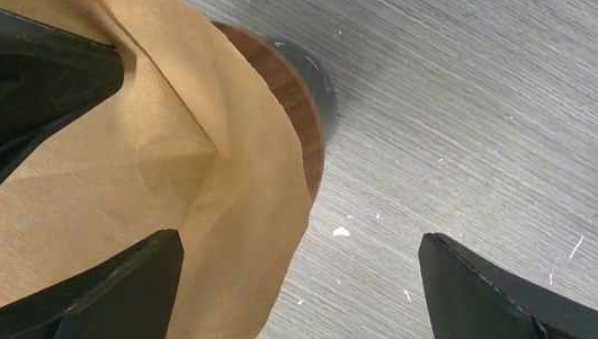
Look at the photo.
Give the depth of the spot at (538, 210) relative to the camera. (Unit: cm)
roughly 31.1 centimeters
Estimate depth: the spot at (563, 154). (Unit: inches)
roughly 11.8 inches
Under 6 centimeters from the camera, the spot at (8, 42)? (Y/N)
N
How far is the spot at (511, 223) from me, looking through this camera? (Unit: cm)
roughly 31.5 centimeters
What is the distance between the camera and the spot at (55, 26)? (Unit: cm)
roughly 12.0 centimeters
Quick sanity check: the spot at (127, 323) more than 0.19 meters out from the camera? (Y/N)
N
